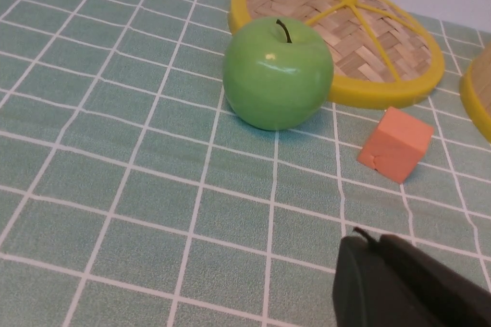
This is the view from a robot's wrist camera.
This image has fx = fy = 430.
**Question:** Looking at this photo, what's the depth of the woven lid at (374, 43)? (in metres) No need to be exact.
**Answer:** Approximately 0.40 metres

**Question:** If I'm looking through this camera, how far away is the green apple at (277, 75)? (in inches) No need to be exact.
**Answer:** Approximately 11 inches

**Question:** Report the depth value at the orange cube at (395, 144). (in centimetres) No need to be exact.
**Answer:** Approximately 31 centimetres

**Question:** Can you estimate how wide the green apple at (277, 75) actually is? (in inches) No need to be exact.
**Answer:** Approximately 3 inches

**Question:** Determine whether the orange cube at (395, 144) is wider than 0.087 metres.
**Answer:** No

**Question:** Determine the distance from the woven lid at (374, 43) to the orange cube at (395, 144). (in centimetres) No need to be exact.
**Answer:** Approximately 14 centimetres

